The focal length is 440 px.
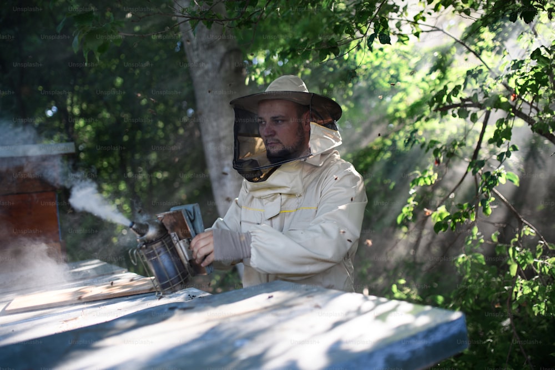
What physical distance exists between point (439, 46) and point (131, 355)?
466cm

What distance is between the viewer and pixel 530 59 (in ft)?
9.11

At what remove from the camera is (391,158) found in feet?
22.7

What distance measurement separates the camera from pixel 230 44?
489 centimetres

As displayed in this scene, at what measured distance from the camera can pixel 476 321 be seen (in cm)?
452

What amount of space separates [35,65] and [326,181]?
7.17m

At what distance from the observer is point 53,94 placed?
318 inches

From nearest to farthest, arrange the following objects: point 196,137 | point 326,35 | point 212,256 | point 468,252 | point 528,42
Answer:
point 212,256 < point 528,42 < point 326,35 < point 468,252 < point 196,137

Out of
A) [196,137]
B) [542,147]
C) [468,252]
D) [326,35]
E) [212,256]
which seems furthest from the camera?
[196,137]

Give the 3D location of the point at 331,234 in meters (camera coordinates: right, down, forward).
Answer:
(0.29, 0.27, 2.36)

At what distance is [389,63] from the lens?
6.34 m

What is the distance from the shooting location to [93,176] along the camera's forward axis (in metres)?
8.81

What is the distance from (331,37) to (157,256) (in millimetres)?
2194

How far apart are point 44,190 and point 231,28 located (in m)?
2.30

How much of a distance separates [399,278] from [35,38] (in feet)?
23.8

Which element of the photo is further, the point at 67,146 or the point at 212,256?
the point at 67,146

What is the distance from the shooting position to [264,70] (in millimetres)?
4941

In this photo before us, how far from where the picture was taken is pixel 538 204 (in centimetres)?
601

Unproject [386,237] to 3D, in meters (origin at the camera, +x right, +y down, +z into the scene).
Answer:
(1.87, 0.91, 7.51)

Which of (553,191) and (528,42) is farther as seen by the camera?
(553,191)

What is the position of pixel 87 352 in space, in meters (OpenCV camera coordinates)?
(-0.53, 0.47, 1.23)

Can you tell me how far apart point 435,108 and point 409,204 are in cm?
86

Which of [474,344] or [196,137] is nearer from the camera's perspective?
[474,344]
